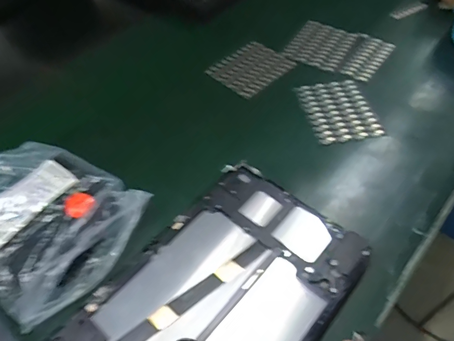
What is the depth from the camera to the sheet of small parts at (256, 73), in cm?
51.4
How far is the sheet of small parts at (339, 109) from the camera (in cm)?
46.7
